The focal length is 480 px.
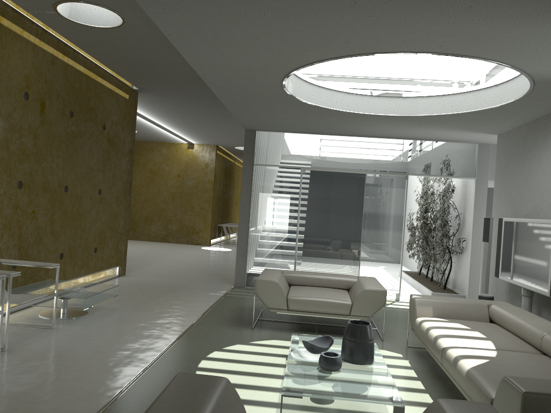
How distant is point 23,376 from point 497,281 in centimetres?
589

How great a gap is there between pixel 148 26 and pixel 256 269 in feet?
14.3

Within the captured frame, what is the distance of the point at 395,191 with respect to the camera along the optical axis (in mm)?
7960

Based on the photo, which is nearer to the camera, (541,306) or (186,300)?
(541,306)

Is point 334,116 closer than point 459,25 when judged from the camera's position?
No

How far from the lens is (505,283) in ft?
21.0

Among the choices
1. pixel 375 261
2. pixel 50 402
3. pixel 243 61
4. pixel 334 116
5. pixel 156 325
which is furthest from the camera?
pixel 375 261

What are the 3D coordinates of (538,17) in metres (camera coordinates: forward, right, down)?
(2.99, 1.65, -1.19)

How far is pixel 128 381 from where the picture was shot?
363cm

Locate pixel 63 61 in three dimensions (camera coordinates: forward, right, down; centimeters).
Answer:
(606, -270, -184)

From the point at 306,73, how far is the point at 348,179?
2838mm

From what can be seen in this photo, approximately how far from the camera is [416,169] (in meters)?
7.97

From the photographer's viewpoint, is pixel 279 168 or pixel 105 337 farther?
pixel 279 168

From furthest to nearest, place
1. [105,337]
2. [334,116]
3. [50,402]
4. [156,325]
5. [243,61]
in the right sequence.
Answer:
[334,116]
[156,325]
[105,337]
[243,61]
[50,402]

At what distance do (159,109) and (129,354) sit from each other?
6889mm

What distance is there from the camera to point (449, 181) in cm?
870

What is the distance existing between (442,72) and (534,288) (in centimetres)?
251

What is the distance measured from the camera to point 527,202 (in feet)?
19.5

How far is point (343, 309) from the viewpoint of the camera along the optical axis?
5303 mm

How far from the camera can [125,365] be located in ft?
13.0

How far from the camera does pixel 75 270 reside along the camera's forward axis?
6745mm

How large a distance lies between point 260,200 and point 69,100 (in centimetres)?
336

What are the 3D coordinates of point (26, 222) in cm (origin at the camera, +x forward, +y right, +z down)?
(552, -288, 19)
